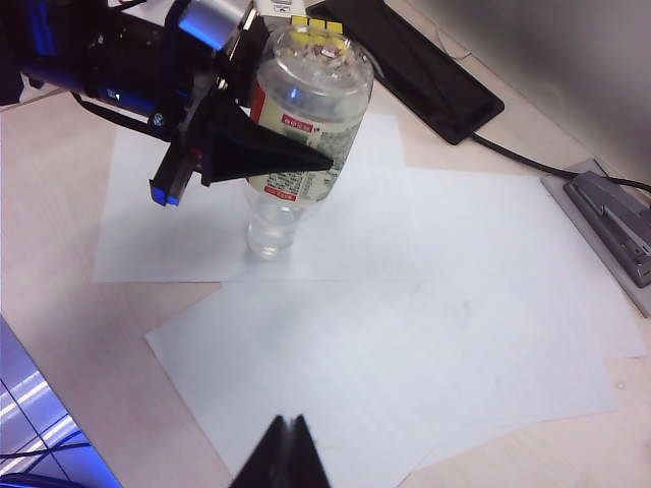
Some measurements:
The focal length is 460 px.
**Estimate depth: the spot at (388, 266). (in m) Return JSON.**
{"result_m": 0.446}

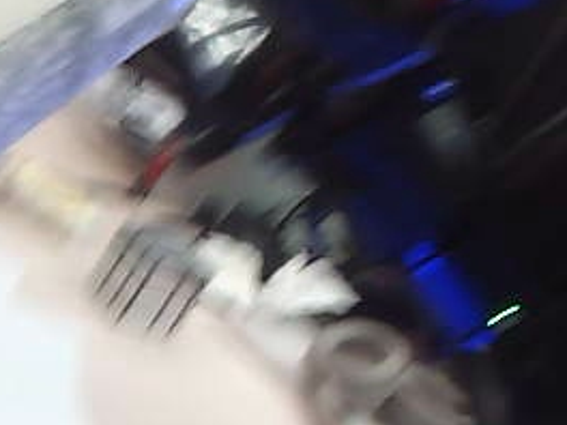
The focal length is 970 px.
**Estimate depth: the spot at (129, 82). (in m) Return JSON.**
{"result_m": 1.214}

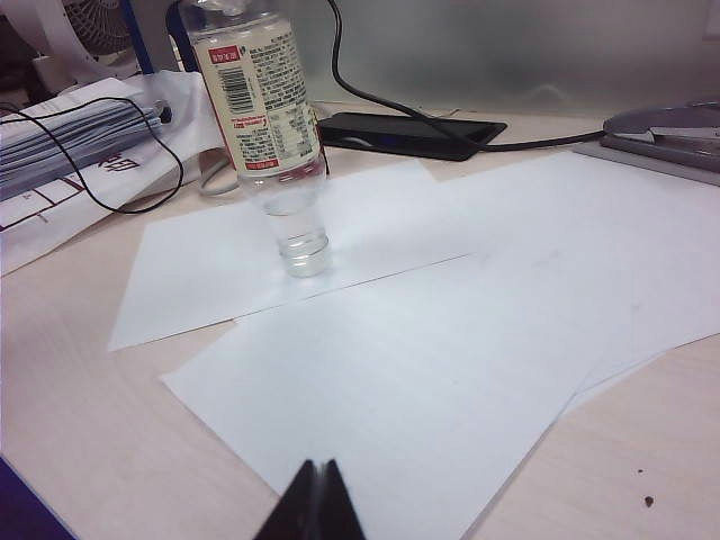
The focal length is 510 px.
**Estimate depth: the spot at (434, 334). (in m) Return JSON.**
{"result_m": 0.327}

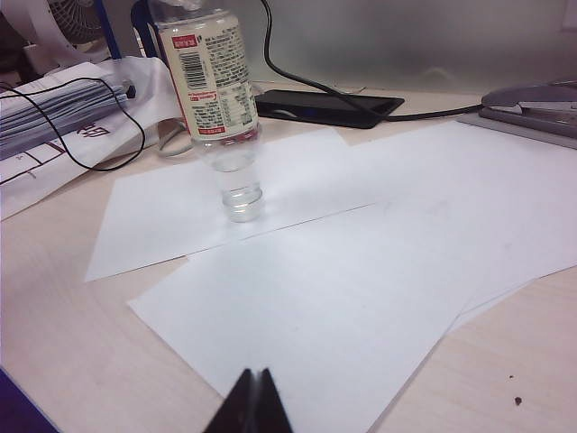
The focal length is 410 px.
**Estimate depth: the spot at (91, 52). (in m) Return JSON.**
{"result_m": 0.944}

